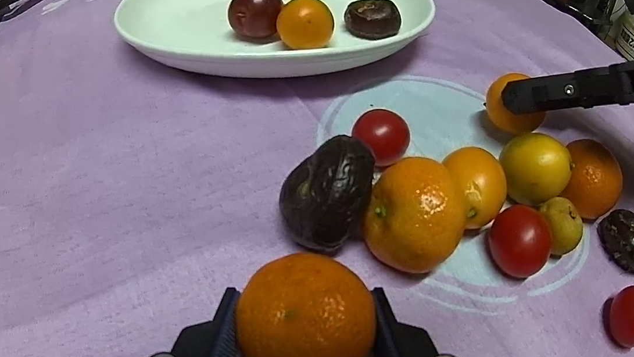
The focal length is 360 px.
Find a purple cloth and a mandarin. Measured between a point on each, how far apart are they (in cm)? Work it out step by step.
Purple cloth: pixel (42, 195), depth ≈ 14.9 cm
Mandarin: pixel (305, 324), depth ≈ 9.3 cm
Difference across the image ≈ 14.0 cm
Depth difference = 14.9 − 9.3 = 5.6 cm
Total distance = √(difference across the image² + depth difference²) = √(14.0² + 5.6²) = 15.1 cm
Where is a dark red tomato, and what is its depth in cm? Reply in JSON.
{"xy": [254, 12], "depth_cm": 21.1}
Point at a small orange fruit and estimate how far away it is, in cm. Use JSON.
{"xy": [303, 24], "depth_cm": 20.1}
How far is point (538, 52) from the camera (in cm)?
27.8
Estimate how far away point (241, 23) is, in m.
0.216
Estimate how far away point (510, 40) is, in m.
0.286
